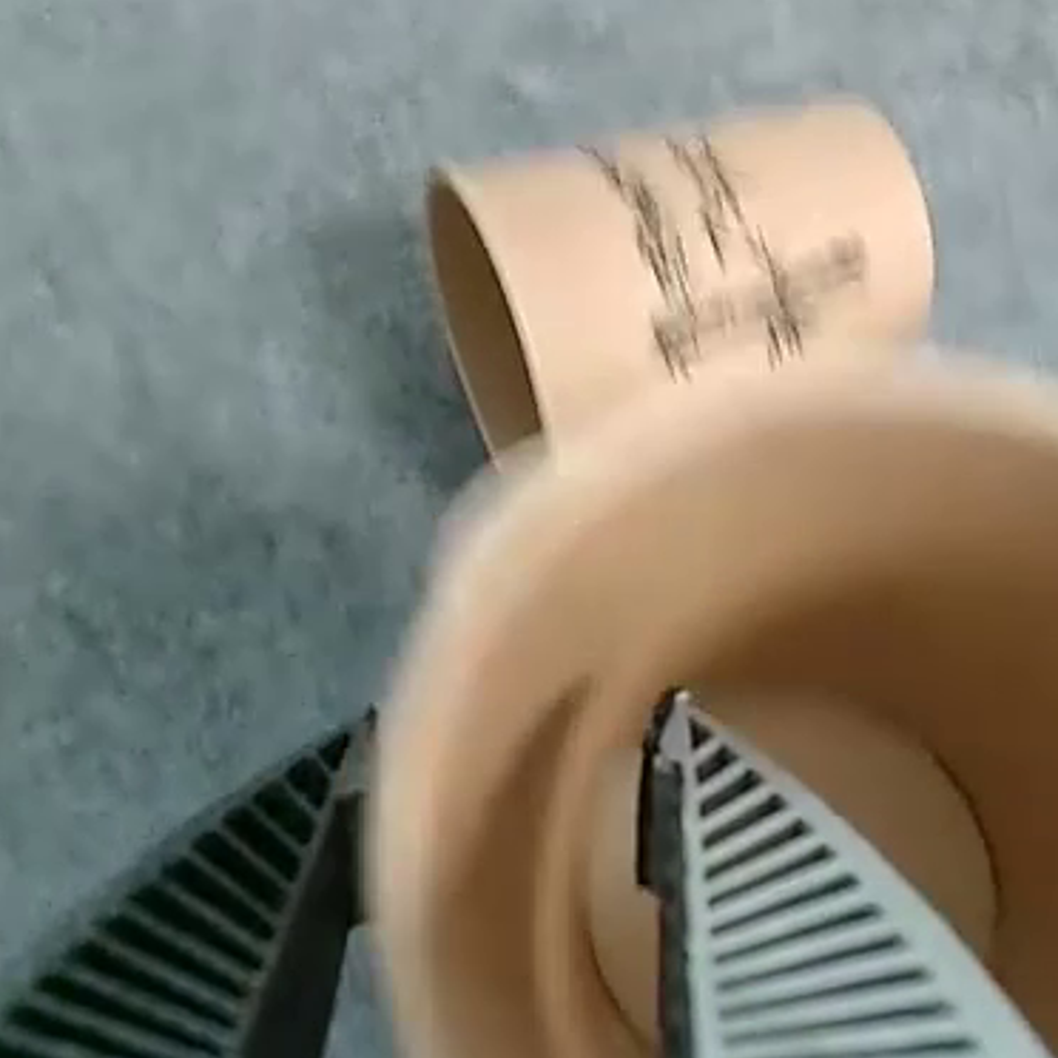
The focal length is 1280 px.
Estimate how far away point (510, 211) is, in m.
0.249
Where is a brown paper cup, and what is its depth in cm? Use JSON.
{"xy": [763, 240], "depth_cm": 25.2}
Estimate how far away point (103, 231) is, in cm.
33.9
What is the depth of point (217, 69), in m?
0.359
